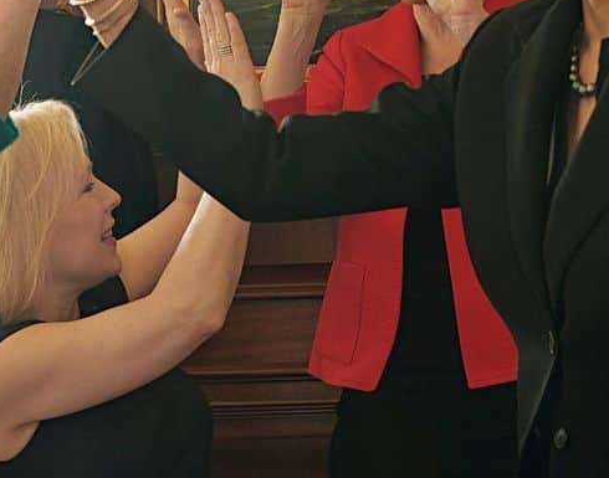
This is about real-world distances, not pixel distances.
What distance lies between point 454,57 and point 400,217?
0.32 m

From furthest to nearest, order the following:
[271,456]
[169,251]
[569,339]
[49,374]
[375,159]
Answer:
[271,456]
[169,251]
[49,374]
[375,159]
[569,339]

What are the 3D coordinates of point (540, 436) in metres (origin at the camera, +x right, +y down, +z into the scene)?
(0.21, 0.18, 1.27)

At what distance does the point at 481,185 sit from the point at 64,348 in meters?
0.67

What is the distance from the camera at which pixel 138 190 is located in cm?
244

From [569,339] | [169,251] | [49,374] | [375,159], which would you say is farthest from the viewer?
[169,251]

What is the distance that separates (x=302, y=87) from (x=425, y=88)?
1.04m

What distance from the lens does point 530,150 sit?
4.22 ft

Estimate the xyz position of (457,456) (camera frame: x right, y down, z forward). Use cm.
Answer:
(24, 34, 219)

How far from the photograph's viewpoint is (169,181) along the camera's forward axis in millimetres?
3034

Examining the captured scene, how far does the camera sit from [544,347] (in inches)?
49.2

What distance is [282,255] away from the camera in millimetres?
2943

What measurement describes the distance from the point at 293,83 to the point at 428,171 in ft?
3.21

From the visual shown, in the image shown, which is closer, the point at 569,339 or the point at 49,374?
the point at 569,339

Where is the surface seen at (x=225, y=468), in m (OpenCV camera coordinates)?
(-0.15, 0.44, 2.65)

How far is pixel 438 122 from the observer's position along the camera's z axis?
1.46 meters

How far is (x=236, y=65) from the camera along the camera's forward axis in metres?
2.05

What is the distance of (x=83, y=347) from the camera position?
5.84ft

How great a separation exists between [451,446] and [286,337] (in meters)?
0.75

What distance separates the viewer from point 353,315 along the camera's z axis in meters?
2.26

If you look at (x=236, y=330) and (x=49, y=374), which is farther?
(x=236, y=330)

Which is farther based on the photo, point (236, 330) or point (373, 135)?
point (236, 330)

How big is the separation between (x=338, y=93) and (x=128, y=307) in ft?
2.62
